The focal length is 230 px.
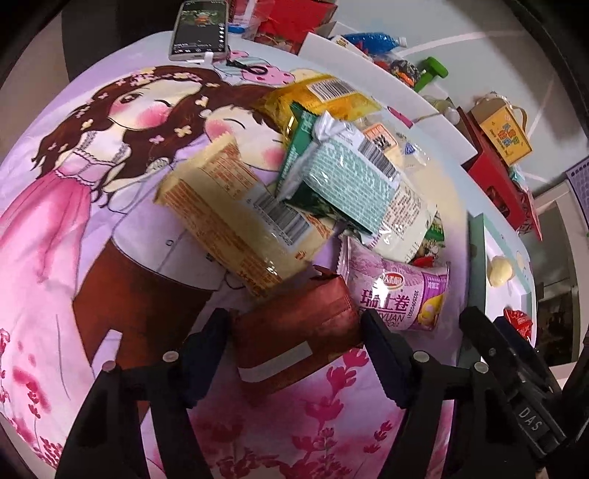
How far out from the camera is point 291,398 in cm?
12.3

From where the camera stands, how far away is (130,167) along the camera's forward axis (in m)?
0.13

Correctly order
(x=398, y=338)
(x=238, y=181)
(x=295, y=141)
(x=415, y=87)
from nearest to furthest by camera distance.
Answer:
(x=398, y=338)
(x=238, y=181)
(x=295, y=141)
(x=415, y=87)

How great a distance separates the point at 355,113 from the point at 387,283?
16.1 cm

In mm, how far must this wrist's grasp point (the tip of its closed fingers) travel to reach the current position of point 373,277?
53

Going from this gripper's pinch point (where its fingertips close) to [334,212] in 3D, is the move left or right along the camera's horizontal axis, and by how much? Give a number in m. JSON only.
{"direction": "right", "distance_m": 0.024}

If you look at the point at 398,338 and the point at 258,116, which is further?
the point at 258,116

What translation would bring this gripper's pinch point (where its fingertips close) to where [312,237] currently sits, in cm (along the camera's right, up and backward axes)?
(1.2, 4.4, -0.1)

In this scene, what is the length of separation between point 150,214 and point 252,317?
0.10 meters

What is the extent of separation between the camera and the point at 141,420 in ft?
0.28

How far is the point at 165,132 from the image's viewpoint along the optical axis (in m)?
0.14

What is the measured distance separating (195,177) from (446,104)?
57.1 cm

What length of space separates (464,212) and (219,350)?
364 millimetres

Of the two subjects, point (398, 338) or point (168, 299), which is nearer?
point (398, 338)

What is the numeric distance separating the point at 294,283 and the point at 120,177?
0.15m

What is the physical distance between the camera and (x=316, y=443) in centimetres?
11.5

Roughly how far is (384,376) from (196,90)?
254 millimetres

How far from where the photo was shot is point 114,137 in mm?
124

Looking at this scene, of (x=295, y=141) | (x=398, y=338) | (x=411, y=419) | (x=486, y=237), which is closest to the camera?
(x=411, y=419)

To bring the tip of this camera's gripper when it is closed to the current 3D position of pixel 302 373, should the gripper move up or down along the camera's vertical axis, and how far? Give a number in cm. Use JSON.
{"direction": "down", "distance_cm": 2.4}

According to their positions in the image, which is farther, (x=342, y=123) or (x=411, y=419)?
(x=342, y=123)

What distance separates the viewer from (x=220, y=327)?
9.5 cm

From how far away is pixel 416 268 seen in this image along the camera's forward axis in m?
0.14

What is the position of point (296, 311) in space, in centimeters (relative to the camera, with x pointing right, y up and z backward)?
(0.2, -2.6, -10.2)

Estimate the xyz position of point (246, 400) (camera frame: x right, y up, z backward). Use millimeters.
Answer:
(-28, -87, -113)

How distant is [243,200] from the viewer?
0.11 metres

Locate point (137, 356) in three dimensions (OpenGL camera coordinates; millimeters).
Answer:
(-91, -60, -99)
